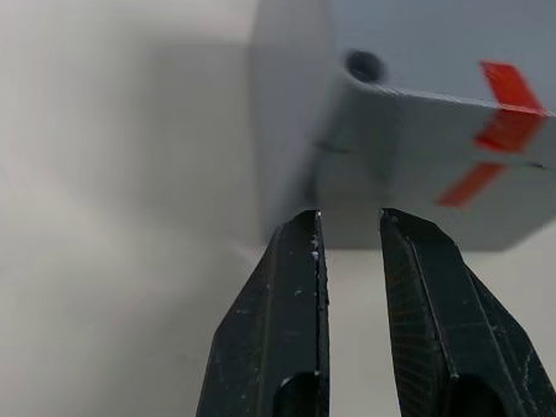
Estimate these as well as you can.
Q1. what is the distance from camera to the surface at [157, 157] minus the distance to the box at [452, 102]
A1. About 5.2 cm

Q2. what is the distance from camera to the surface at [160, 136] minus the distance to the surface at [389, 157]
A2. About 4.3 cm

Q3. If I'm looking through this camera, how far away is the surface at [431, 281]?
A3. About 6.9 cm

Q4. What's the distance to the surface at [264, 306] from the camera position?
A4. About 6.9 cm

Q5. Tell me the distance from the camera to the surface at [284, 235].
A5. About 8.2 cm

